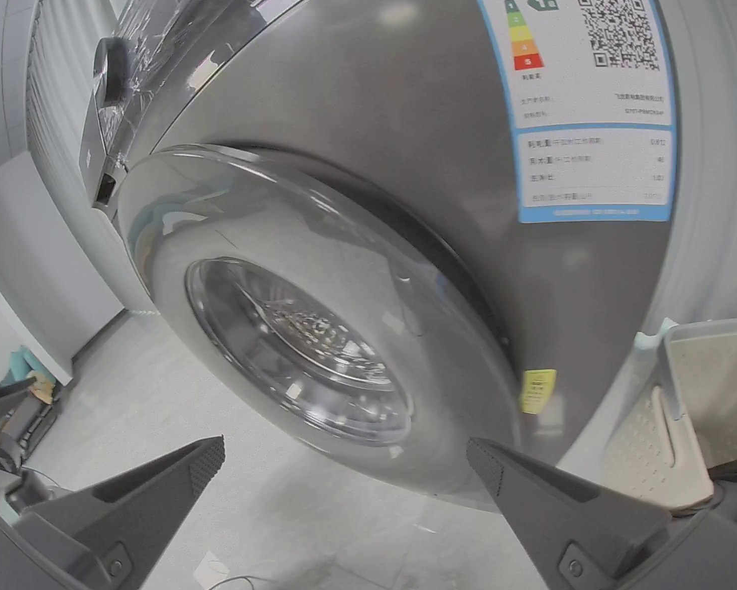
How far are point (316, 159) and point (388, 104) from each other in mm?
45

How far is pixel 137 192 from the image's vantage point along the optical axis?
5.35 inches

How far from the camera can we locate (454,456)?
0.188 metres

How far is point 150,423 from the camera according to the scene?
2.955 ft

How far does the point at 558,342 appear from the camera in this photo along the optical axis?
0.128m

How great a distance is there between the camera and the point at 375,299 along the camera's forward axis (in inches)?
4.48

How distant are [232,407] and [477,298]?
1.034 meters

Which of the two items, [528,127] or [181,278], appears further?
[181,278]

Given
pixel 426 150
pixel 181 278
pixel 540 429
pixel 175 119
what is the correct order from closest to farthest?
pixel 426 150, pixel 175 119, pixel 540 429, pixel 181 278

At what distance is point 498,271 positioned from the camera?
12.0 cm

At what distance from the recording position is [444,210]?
0.371 ft

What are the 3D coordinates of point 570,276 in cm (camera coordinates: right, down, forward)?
(9.3, -0.9, 10.5)

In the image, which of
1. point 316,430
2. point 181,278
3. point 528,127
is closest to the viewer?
point 528,127

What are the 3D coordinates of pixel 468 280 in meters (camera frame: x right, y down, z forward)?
(0.050, -0.007, 0.128)

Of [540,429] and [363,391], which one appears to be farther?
[363,391]

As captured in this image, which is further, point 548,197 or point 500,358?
point 500,358

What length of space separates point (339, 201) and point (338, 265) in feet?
0.093

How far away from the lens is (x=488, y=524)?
0.395 m

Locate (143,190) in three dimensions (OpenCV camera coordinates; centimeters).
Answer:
(-14.8, -7.3, 13.1)

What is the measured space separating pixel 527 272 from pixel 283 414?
0.403 metres

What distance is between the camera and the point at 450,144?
0.094m

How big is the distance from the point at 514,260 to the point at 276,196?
0.349ft

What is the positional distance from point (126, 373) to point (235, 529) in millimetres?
1670
